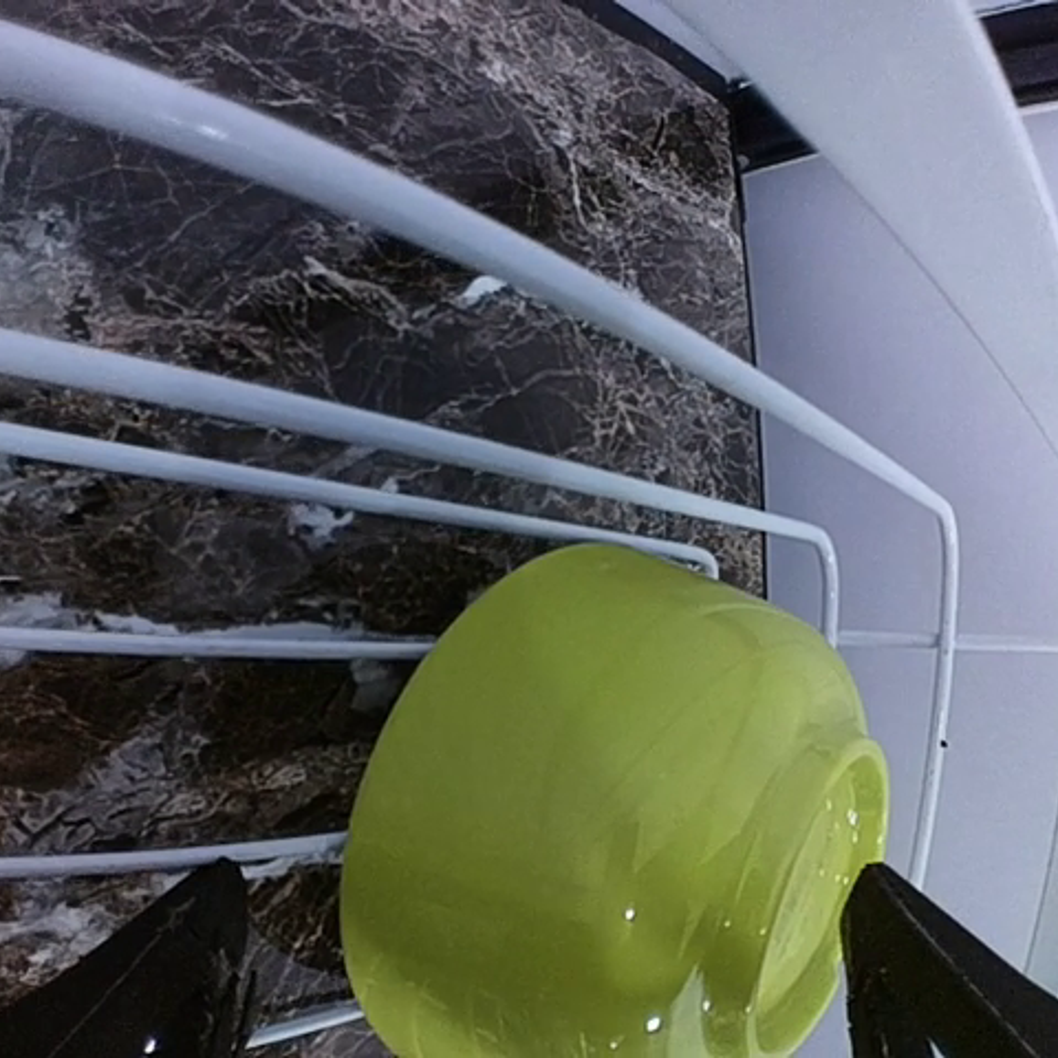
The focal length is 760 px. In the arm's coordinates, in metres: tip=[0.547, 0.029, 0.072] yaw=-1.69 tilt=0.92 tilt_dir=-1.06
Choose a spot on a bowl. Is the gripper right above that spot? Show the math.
Bowl: pixel (609, 794)
Spot straight below the gripper: (546, 914)
Gap right in the picture ≈ 0.002 m
Gap up in the picture ≈ 0.018 m
Picture right, in the arm's axes = (cos(yaw), sin(yaw)) = (cos(-1.69), sin(-1.69)) = (-0.119, -0.993)
Picture up, in the arm's axes = (-sin(yaw), cos(yaw)) = (0.993, -0.119)
Move = gap right × picture right + gap up × picture up = 0.002 × (-0.119, -0.993) + 0.018 × (0.993, -0.119) = (0.018, -0.004) m
Target = tip + move = (0.547, 0.029) + (0.018, -0.004) = (0.565, 0.025) m
Length of the move = √(0.018² + (-0.004)²) = 0.018 m
Lined up (within 0.02 m)? 0.018 < 0.02, so yes
